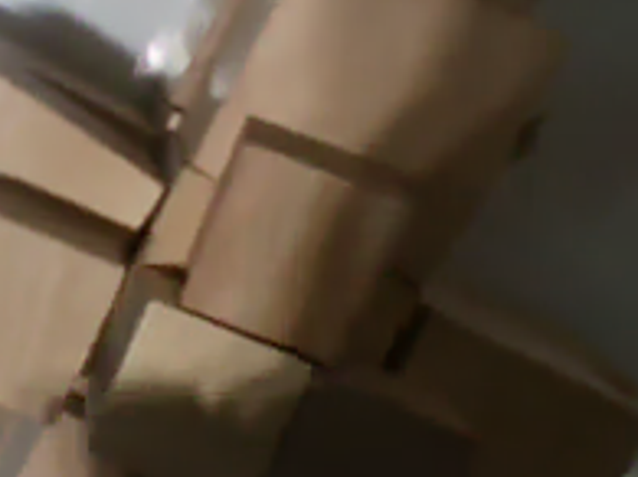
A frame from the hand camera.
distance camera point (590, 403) 289 millimetres.
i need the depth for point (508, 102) 273 millimetres.
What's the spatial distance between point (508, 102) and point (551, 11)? 115 millimetres.
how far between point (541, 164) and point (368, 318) 126 millimetres.
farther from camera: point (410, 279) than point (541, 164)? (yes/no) No.
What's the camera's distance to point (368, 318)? 276 millimetres.
